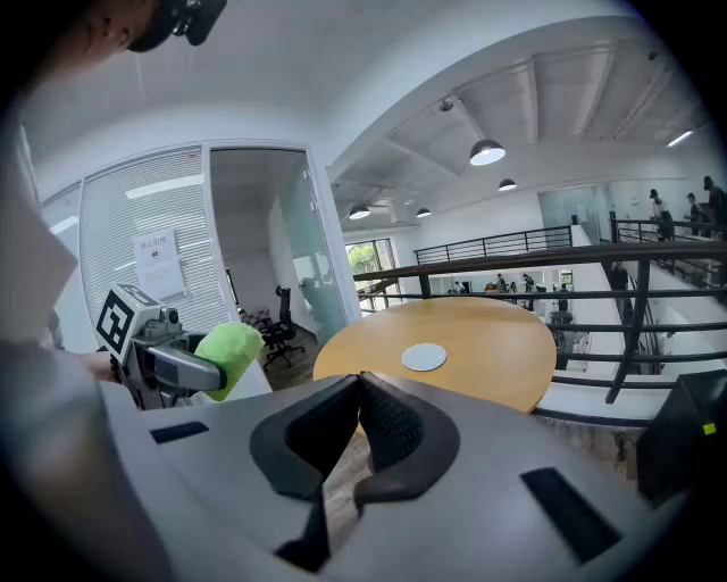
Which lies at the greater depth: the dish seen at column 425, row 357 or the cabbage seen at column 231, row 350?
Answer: the dish
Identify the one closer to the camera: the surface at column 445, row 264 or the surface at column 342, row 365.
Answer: the surface at column 342, row 365
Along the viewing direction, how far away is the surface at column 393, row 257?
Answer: 670 cm
